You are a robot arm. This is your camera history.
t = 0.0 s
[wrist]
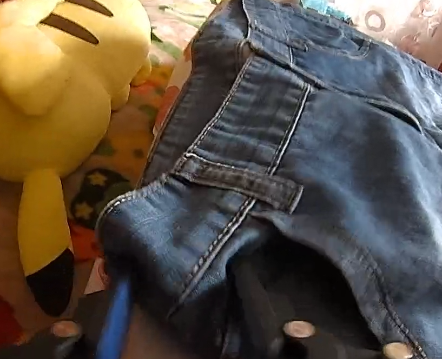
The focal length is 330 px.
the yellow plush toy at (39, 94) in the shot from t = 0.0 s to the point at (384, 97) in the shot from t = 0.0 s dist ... 13.2 inches
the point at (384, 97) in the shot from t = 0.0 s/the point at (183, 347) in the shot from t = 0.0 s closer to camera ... the point at (183, 347) in the shot from t = 0.0 s
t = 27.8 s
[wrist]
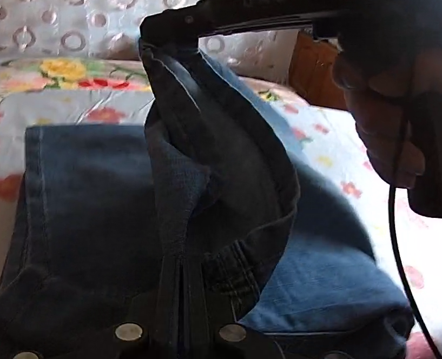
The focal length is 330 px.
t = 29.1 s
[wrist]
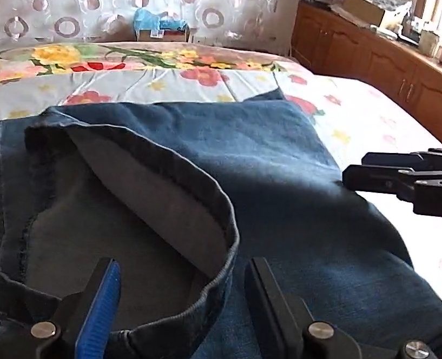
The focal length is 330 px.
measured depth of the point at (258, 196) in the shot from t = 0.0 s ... 5.2 inches
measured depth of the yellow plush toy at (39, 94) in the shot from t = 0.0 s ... 11.5 inches
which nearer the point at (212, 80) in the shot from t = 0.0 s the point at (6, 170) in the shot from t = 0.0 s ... the point at (212, 80) in the shot from t = 0.0 s
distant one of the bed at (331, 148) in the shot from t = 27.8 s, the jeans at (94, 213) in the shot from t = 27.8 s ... the bed
